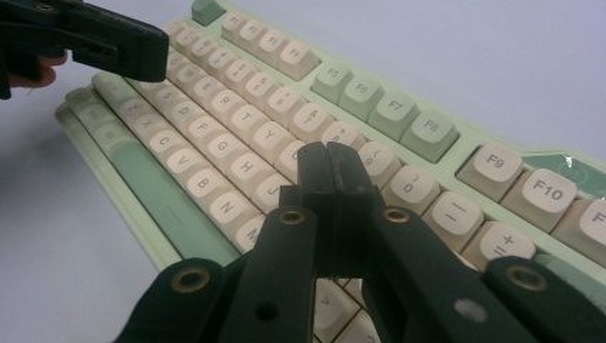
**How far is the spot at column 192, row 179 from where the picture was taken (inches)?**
About 5.7 inches.

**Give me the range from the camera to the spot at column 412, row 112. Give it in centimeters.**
About 13.7 centimeters from the camera.

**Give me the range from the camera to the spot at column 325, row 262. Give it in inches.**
Estimated at 3.1 inches.

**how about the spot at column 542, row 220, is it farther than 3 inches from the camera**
yes

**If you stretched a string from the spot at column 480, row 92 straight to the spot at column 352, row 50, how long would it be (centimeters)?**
Best guess: 9.1 centimeters.

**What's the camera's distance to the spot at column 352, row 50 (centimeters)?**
I'd estimate 22.6 centimeters.

